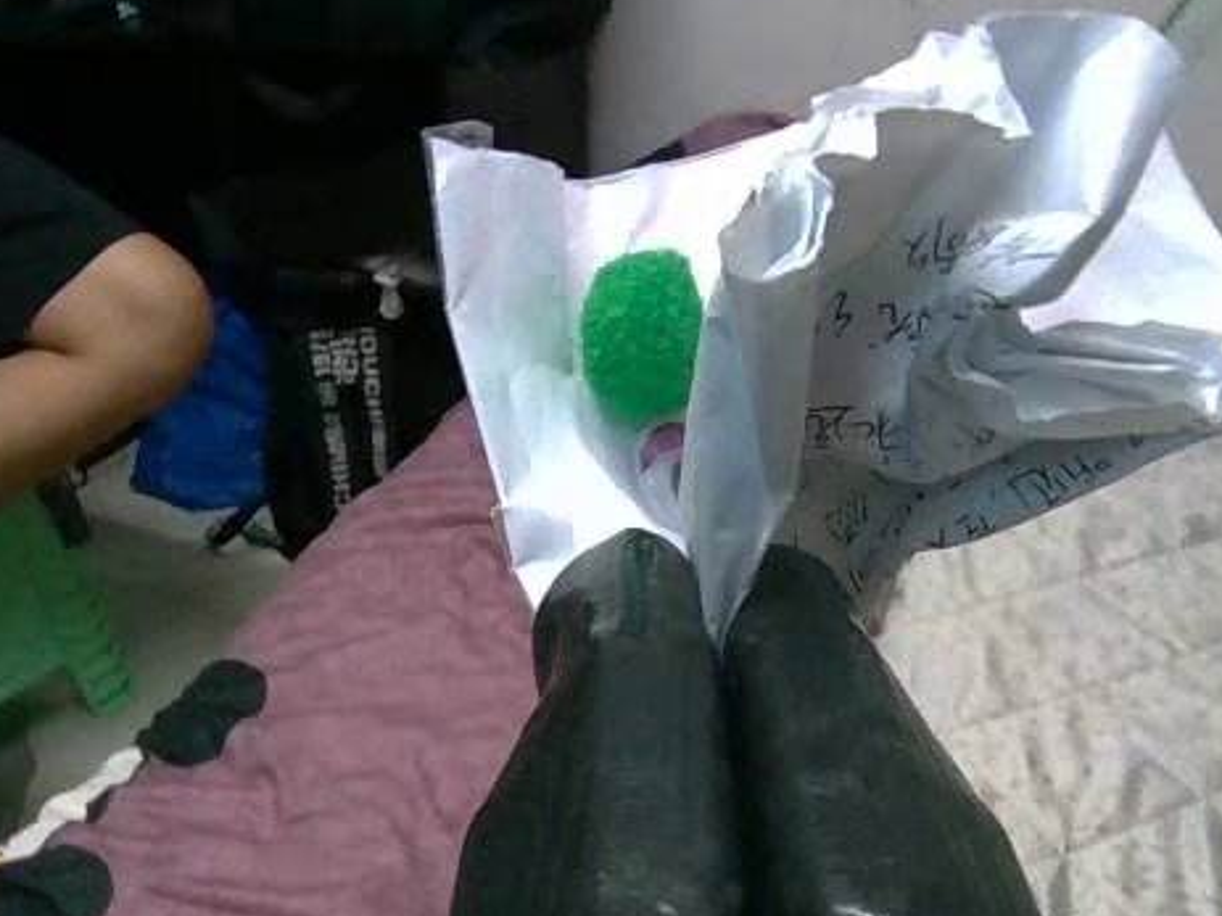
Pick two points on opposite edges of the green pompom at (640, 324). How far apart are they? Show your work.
Real span: about 2.0 cm
Edges: (640, 252), (640, 428)
Span in pixels = 428 - 252 = 176 px
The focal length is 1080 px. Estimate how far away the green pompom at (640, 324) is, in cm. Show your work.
Depth = focal length * real span / span in pixels = 1080 * 2.0 / 176 = 12.3 cm
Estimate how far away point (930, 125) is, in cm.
9.6
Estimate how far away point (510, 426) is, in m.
0.118
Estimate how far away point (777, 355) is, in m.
0.084
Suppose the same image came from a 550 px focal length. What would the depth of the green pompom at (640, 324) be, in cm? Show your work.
Depth = focal length * real span / span in pixels = 550 * 2.0 / 176 = 6.2 cm
